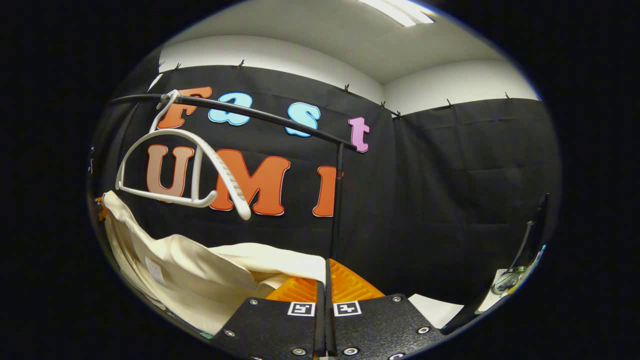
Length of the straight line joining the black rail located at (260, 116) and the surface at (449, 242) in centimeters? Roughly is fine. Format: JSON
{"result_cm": 126}
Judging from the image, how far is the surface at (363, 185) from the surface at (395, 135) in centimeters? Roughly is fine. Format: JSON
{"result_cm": 69}
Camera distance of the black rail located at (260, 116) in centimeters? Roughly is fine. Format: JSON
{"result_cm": 26}
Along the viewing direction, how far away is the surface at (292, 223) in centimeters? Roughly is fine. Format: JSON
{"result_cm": 80}
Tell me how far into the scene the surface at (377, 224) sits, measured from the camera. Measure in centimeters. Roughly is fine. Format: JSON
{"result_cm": 109}
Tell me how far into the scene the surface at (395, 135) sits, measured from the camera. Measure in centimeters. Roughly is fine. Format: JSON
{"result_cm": 128}
